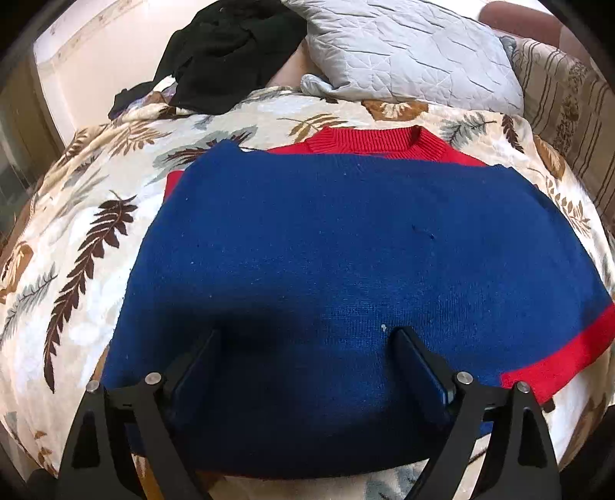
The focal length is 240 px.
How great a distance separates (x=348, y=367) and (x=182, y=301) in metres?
0.086

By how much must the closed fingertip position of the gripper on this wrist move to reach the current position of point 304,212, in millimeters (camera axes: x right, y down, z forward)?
(-1, -66, 8)

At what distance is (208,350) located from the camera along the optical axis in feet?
0.292

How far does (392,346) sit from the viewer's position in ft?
0.322

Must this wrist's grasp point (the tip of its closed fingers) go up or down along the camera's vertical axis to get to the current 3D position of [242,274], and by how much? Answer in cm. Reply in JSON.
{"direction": "up", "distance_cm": 3.0}

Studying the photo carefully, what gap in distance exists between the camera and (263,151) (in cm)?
19.8

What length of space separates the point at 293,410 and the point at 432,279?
0.092 metres

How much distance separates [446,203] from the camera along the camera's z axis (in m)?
0.142

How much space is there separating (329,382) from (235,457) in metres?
0.053

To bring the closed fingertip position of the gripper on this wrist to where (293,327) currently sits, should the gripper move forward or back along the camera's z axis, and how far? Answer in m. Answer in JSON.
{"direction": "back", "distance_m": 0.027}

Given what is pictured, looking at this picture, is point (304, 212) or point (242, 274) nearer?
point (242, 274)

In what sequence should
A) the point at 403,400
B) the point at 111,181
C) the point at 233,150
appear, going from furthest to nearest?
the point at 111,181 > the point at 233,150 > the point at 403,400

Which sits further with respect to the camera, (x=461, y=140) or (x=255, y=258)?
(x=461, y=140)

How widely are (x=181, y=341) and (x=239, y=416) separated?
4.5 cm

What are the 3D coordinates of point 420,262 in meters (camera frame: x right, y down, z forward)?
(0.060, -0.001, 0.116)

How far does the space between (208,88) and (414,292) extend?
503 mm

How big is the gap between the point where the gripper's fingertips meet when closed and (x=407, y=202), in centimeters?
10.1

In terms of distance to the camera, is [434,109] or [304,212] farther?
[434,109]

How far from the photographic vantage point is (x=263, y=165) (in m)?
0.174

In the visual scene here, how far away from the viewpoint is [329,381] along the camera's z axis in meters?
0.091

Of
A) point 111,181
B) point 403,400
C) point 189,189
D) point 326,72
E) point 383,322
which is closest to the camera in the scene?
point 403,400

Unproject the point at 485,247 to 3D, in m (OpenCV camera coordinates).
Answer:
(0.115, -0.011, 0.121)

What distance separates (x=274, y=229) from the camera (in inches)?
5.20

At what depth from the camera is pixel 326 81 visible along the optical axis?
0.347 metres

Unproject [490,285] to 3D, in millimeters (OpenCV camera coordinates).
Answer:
(106, 12, 106)

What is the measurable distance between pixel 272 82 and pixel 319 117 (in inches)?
9.60

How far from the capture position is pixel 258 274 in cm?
11.6
